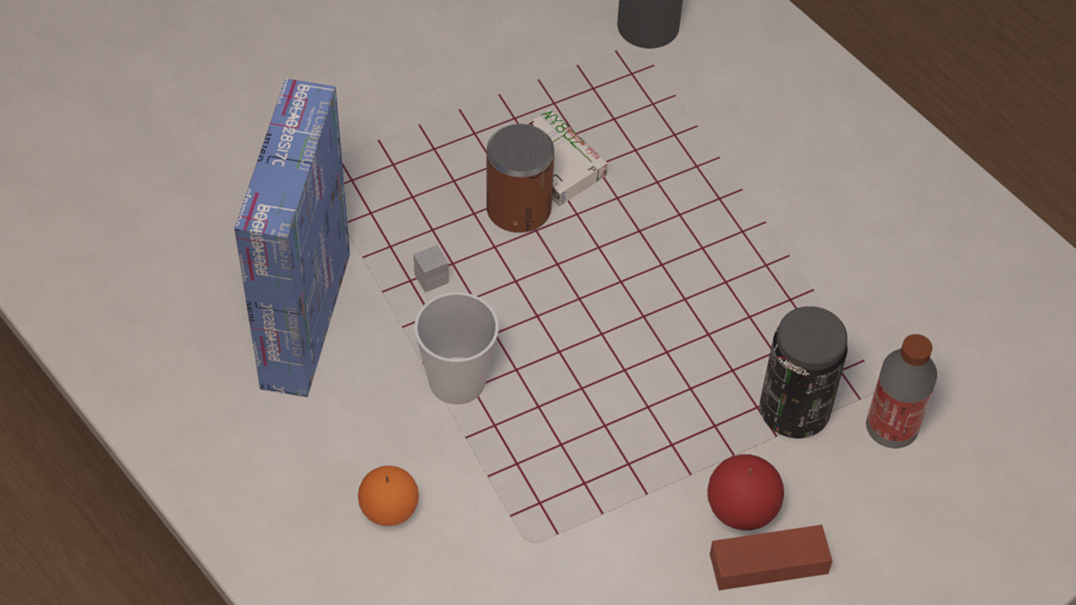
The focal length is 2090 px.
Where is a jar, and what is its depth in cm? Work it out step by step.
Location: (804, 372)
Endpoints: (767, 363), (839, 381)
Apparent span = sqrt((839 - 767)^2 + (381 - 363)^2) = 74 px
True span ≈ 7.4 cm
Depth = focal length * true span / apparent span = 2090 * 7.4 / 74 = 209.0 cm
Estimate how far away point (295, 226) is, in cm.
200.0
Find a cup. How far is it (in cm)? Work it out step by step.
Location: (456, 339)
Endpoints: (439, 398), (464, 293)
Apparent span = sqrt((464 - 439)^2 + (398 - 293)^2) = 108 px
True span ≈ 11.6 cm
Depth = focal length * true span / apparent span = 2090 * 11.6 / 108 = 224.5 cm
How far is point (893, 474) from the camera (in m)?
2.173
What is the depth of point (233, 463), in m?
2.161
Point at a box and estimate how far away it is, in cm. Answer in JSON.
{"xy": [294, 237], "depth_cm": 200.4}
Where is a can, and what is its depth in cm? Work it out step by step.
Location: (519, 177)
Endpoints: (519, 232), (521, 124)
Apparent span = sqrt((521 - 519)^2 + (232 - 124)^2) = 108 px
True span ≈ 12.4 cm
Depth = focal length * true span / apparent span = 2090 * 12.4 / 108 = 240.0 cm
